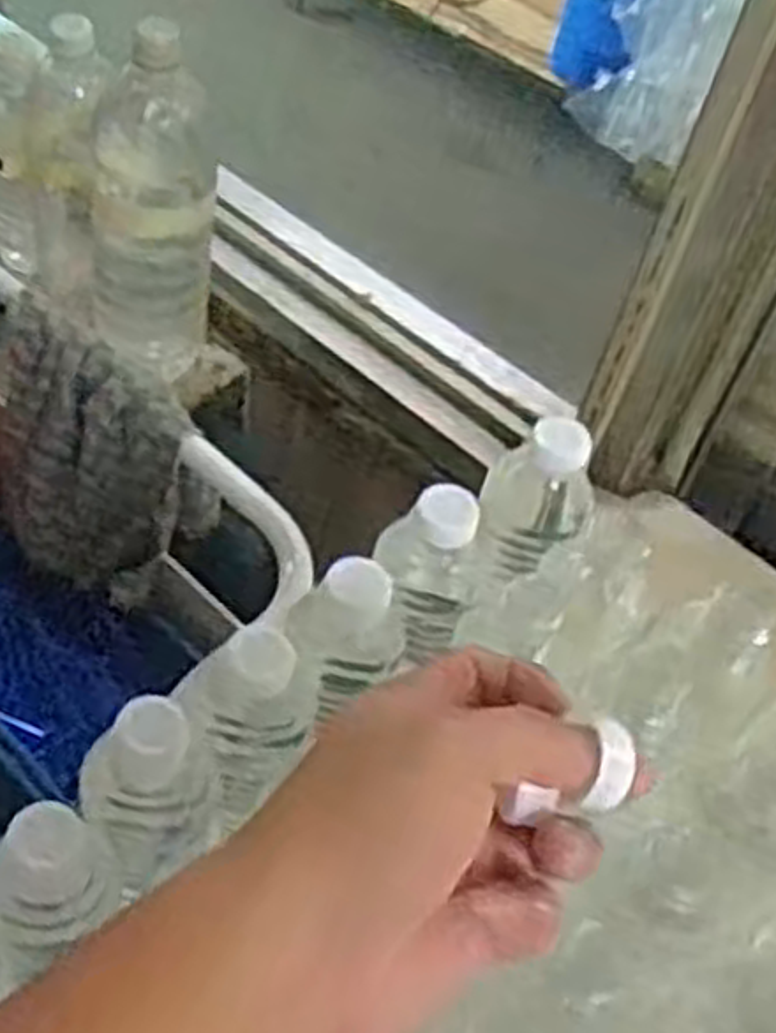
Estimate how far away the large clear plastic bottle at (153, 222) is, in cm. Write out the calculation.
Endpoints: (157, 17), (157, 376)
True span ≈ 25.8 cm
Apparent span = 376 − 17 = 359 px
Focal length ≈ 1220 px
Distance from the camera = focal length × true span ÷ apparent span = 1220 × 25.8 ÷ 359 = 87.7 cm
